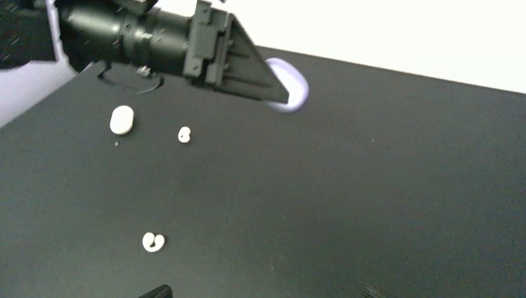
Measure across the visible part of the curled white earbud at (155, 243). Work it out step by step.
Actual span ≈ 3.1 cm
Endpoints: (142, 240), (163, 245)
Span in pixels = √((163 − 142)² + (245 − 240)²) = 22 px
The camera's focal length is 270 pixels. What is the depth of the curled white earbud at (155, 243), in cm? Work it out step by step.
Depth = focal length × actual span ÷ span in pixels = 270 × 3.1 ÷ 22 = 38.0 cm
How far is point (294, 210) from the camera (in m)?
0.387
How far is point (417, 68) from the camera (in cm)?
58.7
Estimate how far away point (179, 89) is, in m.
0.593
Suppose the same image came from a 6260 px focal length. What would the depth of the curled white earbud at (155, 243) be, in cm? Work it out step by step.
Depth = focal length × actual span ÷ span in pixels = 6260 × 3.1 ÷ 22 = 882.1 cm
